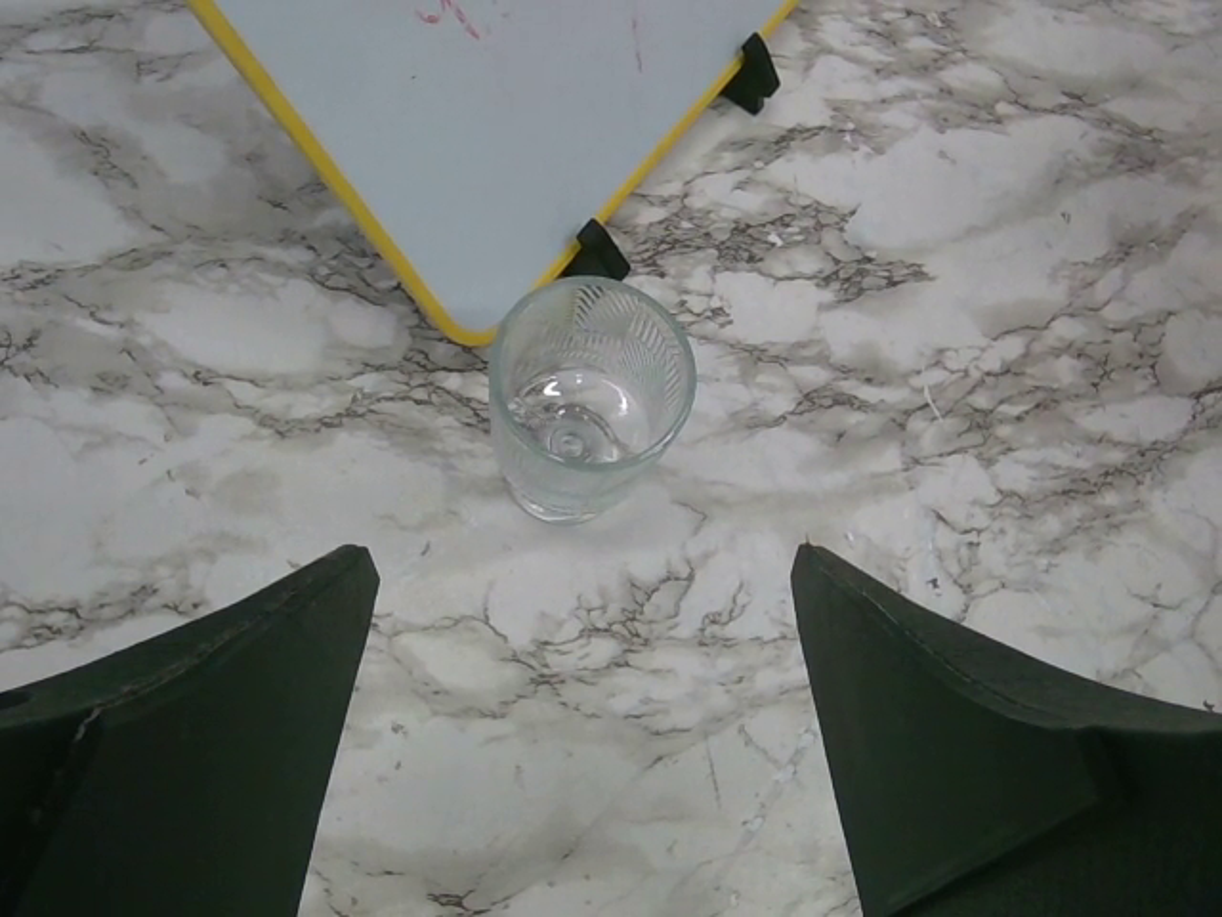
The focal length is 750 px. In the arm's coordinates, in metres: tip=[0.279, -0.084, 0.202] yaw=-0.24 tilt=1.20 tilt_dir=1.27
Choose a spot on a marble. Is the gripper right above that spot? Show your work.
Marble: at (940, 272)
Spot straight below the gripper: (531, 644)
Error right in the image: about 0.218 m
Error up in the image: about 0.205 m
Image right, in the arm's axes = (cos(yaw), sin(yaw)) = (cos(-0.24), sin(-0.24)) = (0.971, -0.238)
Image up, in the arm's axes = (-sin(yaw), cos(yaw)) = (0.238, 0.971)
Move = error right * image right + error up * image up = 0.218 * (0.971, -0.238) + 0.205 * (0.238, 0.971) = (0.260, 0.147) m
Goal = tip + move = (0.279, -0.084) + (0.260, 0.147) = (0.539, 0.063) m
Distance to move = sqrt(0.260^2 + 0.147^2) = 0.299 m
Lined up (within 0.02 m)? 0.299 >= 0.02, so no
